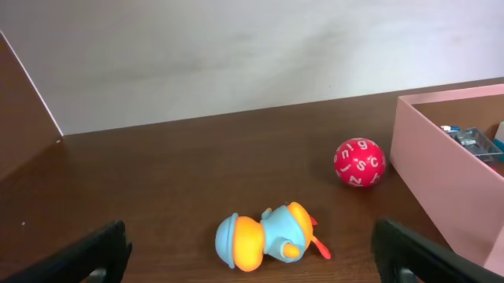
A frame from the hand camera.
greater camera distance (the duck toy at 279,237, the red numbered ball at 359,156): the red numbered ball
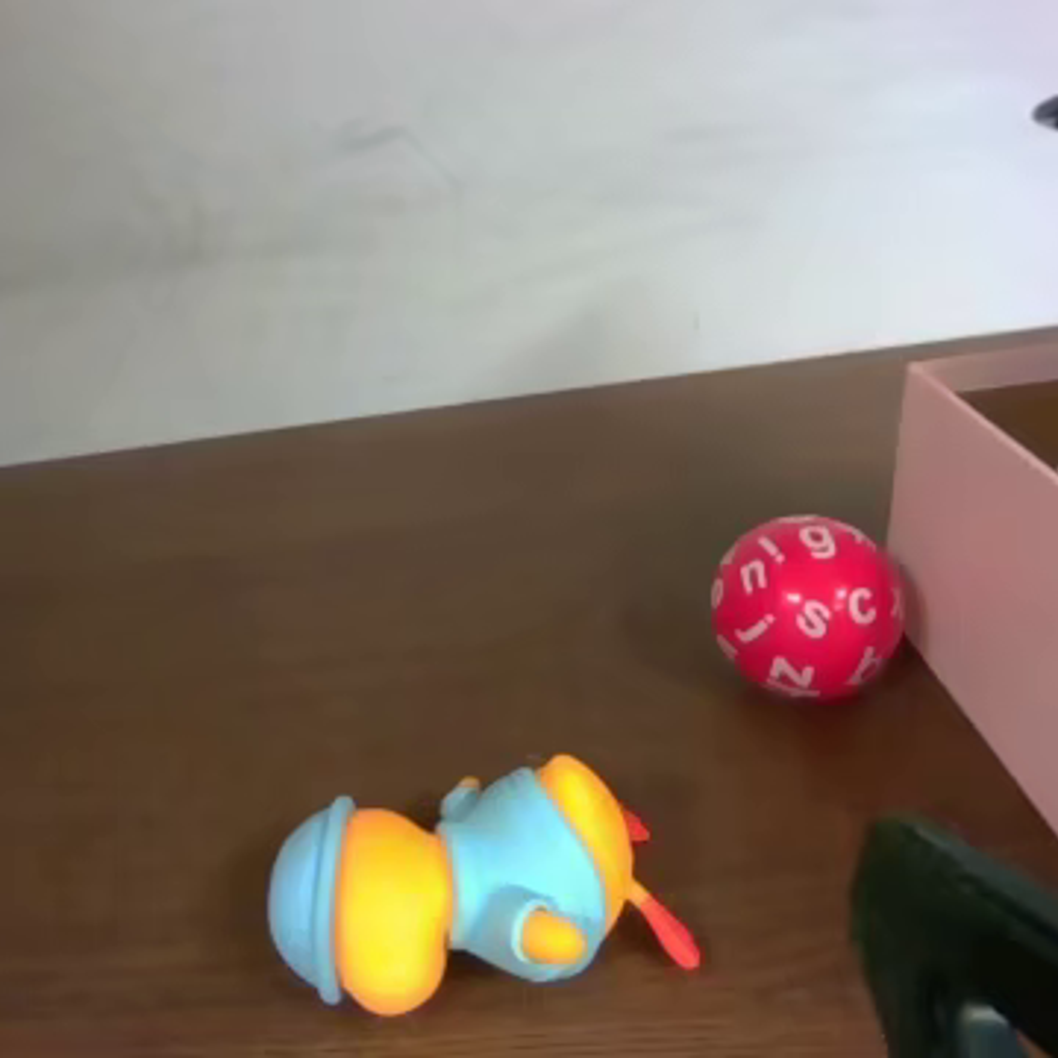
greater camera distance (the red numbered ball at 806,583, the duck toy at 506,886): the red numbered ball
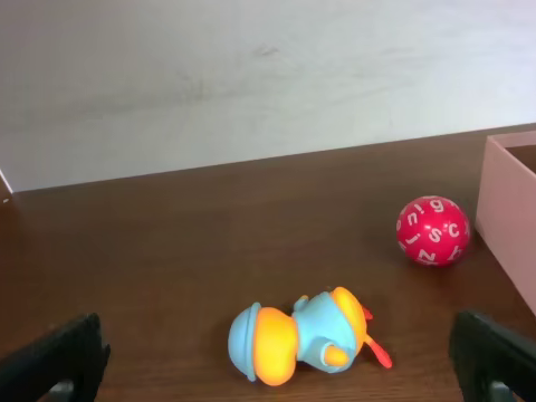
greater camera distance (the red numbered ball at 432,222, the duck toy at 318,336): the red numbered ball
